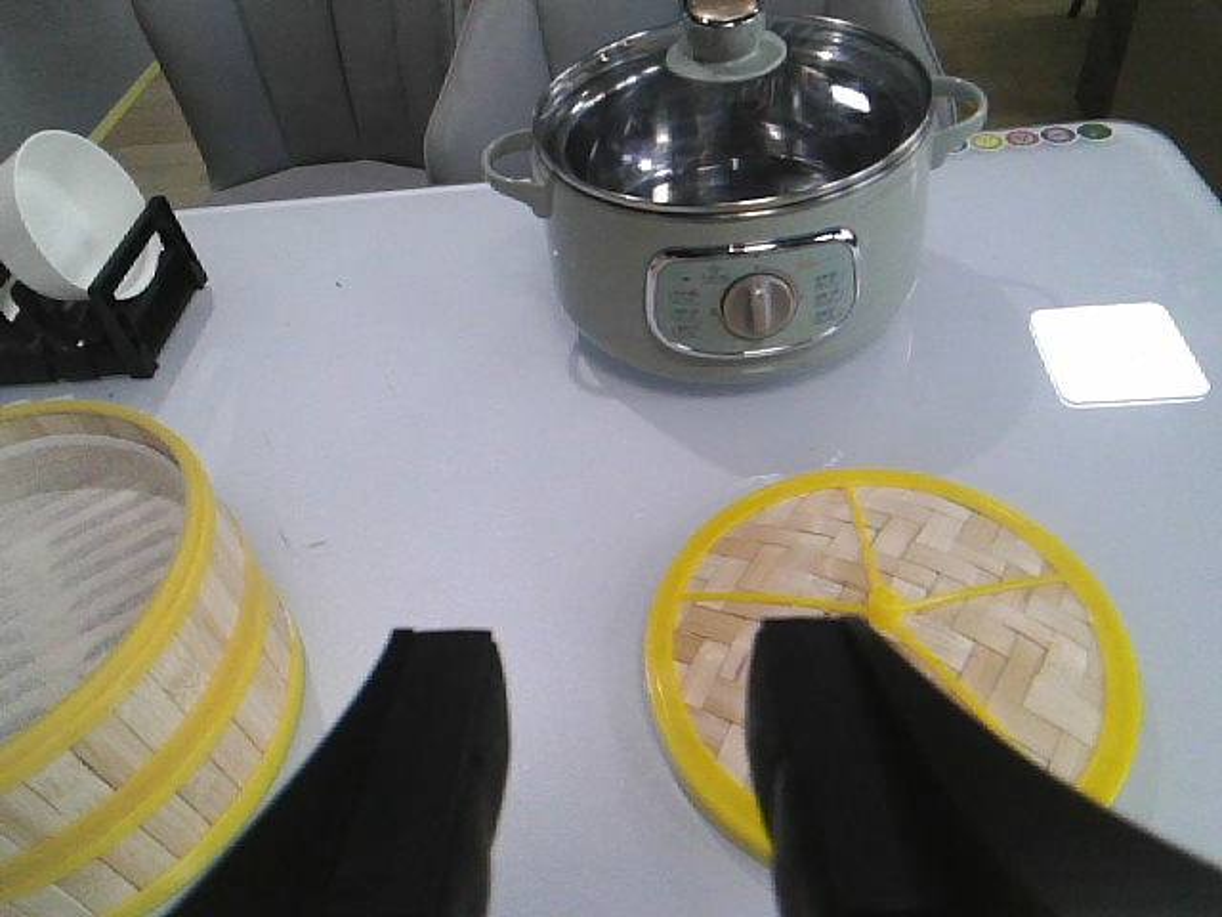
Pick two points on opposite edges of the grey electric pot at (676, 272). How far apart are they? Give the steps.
True size ≈ 25.5 cm
Opposite edges: (539, 106), (916, 270)
Size in pixels = √((916 - 539)² + (270 - 106)²) = 411 px
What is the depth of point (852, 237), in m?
0.518
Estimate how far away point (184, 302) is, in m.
0.736
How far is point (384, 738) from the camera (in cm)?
8.9
